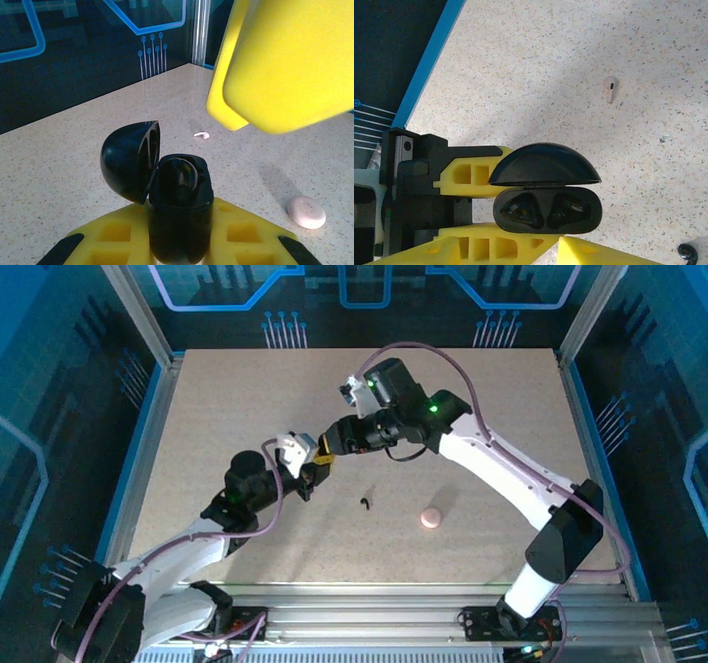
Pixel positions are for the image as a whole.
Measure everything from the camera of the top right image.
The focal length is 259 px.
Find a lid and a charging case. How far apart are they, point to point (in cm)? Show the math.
Lid: at (544, 163), depth ≈ 10.2 cm
Charging case: at (549, 213), depth ≈ 11.3 cm
Gap in the image plane ≈ 2.3 cm
Depth gap = 11.3 - 10.2 = 1.1 cm
Distance = sqrt(gap in the image plane^2 + depth gap^2) = sqrt(2.3^2 + 1.1^2) = 2.5 cm
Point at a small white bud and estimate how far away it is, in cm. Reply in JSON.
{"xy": [610, 89], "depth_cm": 32.0}
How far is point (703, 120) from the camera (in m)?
0.267
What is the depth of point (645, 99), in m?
0.302
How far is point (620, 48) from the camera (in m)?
0.328
